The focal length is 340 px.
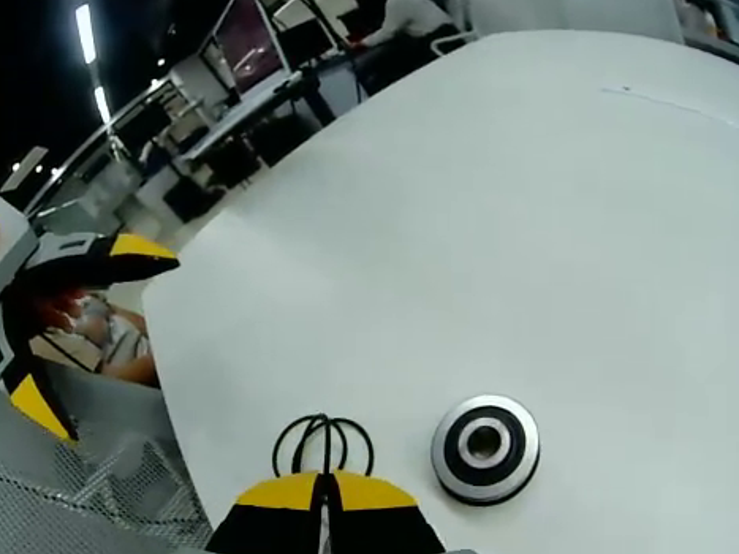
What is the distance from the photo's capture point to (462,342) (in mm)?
163

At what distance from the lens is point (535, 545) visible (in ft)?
0.27

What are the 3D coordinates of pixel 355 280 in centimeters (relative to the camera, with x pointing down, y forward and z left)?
(0.3, 23.1, 1.0)

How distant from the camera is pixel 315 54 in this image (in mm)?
2230

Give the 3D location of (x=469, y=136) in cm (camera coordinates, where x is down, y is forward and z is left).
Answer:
(-14.7, 32.1, -10.8)

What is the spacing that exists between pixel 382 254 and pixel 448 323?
8.4 centimetres

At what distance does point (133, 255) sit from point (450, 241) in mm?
203

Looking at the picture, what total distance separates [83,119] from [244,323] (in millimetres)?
5329

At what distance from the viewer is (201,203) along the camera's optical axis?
3.25 meters

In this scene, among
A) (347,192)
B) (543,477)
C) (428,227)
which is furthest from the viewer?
(347,192)

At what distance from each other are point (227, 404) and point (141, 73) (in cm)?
540.5

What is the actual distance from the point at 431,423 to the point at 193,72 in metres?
5.55

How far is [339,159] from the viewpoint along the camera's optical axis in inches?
16.42

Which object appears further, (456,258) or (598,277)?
(456,258)

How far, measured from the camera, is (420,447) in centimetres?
13.3

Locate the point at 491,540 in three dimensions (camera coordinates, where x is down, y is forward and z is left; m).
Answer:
(0.096, 0.091, -0.050)

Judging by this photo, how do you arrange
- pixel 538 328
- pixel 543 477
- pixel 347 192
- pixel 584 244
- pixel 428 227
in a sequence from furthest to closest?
pixel 347 192, pixel 428 227, pixel 584 244, pixel 538 328, pixel 543 477

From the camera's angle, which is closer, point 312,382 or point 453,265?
point 312,382

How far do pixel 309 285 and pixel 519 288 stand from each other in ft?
0.49

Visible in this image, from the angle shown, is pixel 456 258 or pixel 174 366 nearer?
pixel 456 258

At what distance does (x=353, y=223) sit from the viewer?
287 millimetres

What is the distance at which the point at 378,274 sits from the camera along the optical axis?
0.23 meters

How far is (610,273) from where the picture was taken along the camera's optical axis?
0.492 feet
